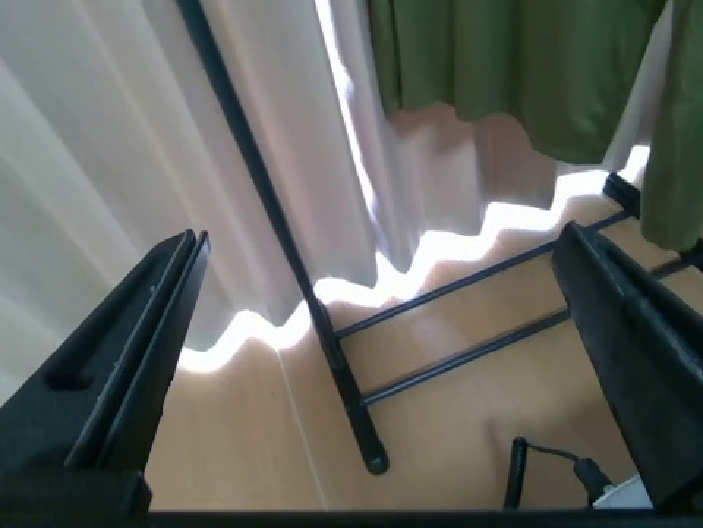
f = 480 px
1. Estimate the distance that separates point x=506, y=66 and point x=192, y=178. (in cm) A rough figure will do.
Roughly 47 cm
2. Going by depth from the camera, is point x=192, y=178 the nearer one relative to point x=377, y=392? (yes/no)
Yes
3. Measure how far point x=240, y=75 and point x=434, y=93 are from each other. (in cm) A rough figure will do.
Roughly 28 cm
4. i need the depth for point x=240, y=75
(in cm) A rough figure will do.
Roughly 69 cm
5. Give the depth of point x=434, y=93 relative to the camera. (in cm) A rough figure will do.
Roughly 69 cm
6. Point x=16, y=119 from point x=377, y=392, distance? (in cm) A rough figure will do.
Roughly 67 cm
